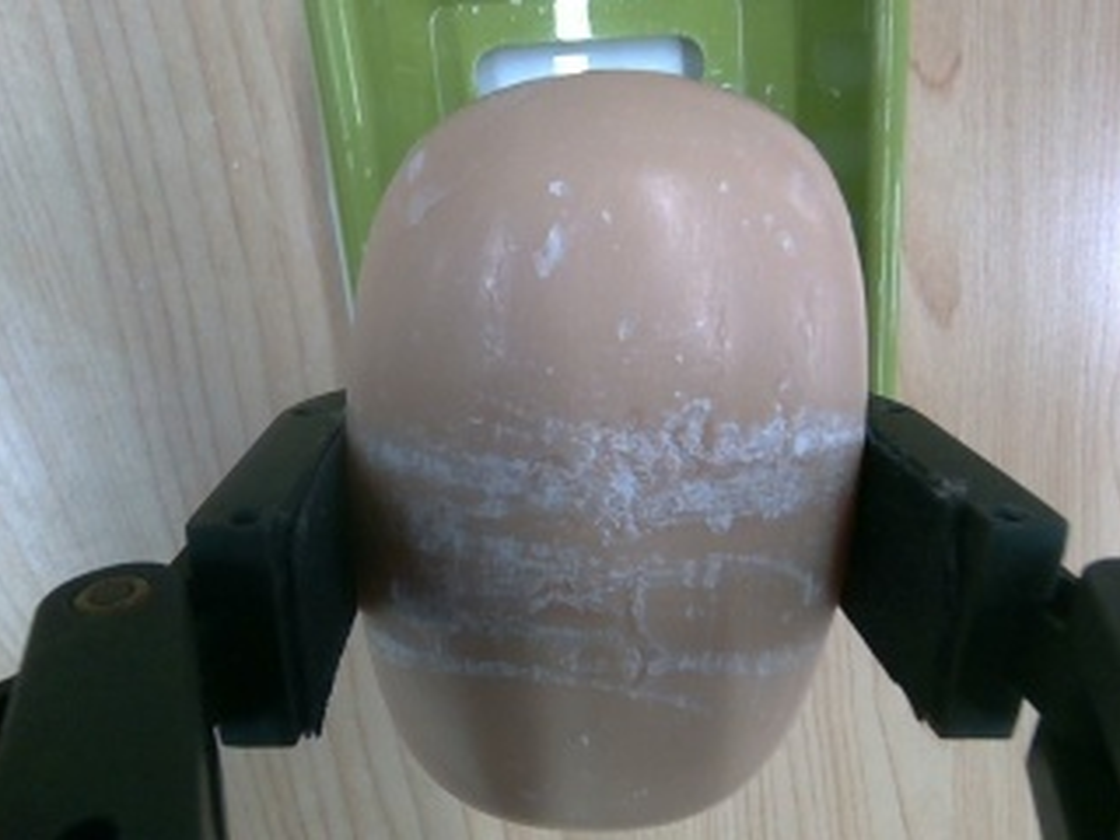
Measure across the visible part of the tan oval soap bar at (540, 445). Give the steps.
Real size ≈ 4.8 cm
Endpoints: (346, 433), (856, 467)
Size in the image = √((856 − 346)² + (467 − 433)²) = 511 px
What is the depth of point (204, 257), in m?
0.145
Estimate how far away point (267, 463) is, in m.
0.072
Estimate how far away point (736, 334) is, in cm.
6.1
